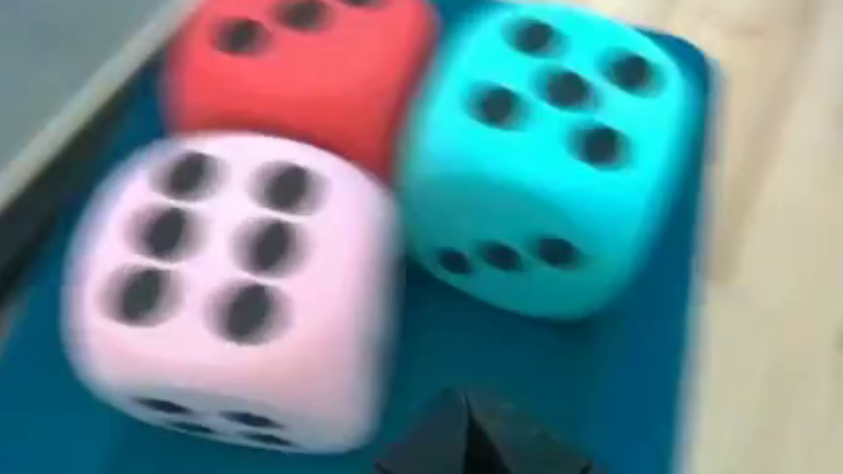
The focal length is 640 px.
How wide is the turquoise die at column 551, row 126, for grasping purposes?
0.083 m
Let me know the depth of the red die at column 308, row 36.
0.200 m
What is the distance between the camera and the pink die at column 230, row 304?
0.163 m
